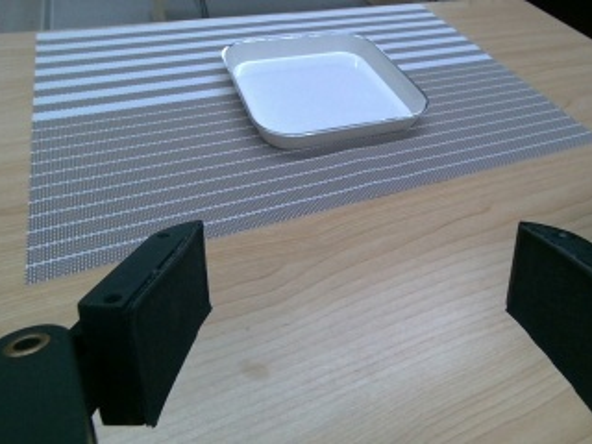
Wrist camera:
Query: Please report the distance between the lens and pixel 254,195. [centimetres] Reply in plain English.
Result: From where the picture was taken, pixel 254,195 is about 27.4 centimeters away.
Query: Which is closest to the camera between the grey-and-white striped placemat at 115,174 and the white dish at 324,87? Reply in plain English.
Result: Of the grey-and-white striped placemat at 115,174 and the white dish at 324,87, the one in front from the camera's view is the grey-and-white striped placemat.
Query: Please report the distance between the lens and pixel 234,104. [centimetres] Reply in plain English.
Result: The z-distance from the camera to pixel 234,104 is 34.1 centimeters.
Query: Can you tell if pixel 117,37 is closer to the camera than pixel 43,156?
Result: nope
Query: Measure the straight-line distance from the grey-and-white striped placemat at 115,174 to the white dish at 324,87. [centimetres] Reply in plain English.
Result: The segment joining the grey-and-white striped placemat at 115,174 and the white dish at 324,87 has a length of 19.1 centimeters.
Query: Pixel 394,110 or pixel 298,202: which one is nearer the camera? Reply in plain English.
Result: Of pixel 394,110 and pixel 298,202, the shallower in depth is pixel 298,202.
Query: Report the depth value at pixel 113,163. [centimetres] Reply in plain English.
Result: The z-distance from the camera to pixel 113,163 is 28.7 centimeters.
